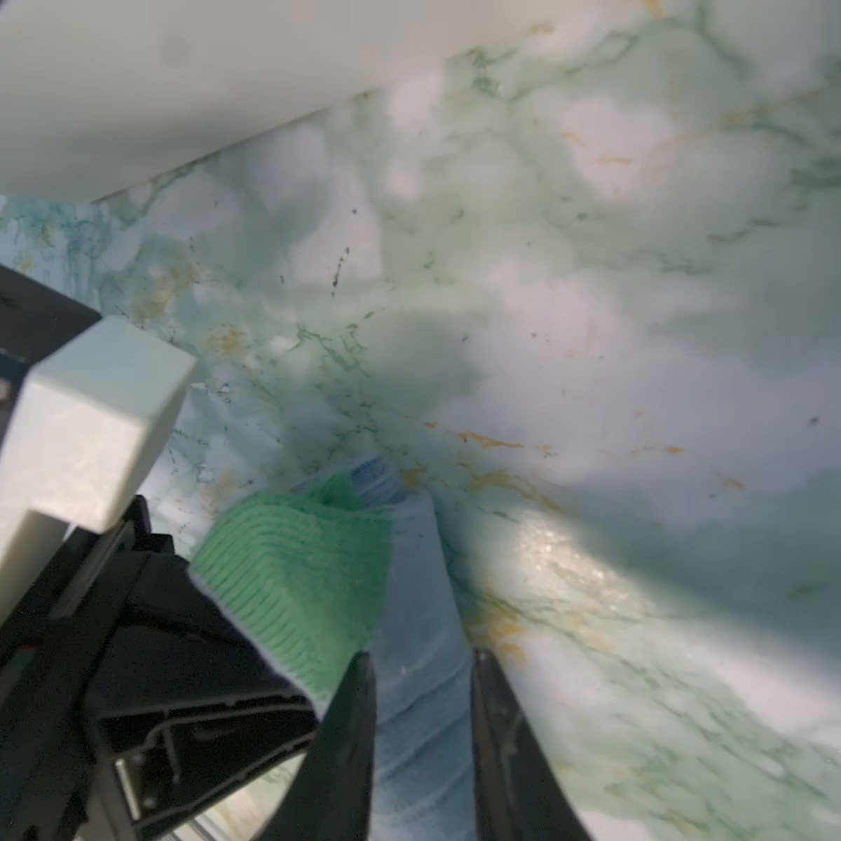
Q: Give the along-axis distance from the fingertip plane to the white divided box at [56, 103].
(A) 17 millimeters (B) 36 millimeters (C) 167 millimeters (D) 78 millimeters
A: (D)
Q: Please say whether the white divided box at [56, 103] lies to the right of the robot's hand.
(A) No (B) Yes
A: (A)
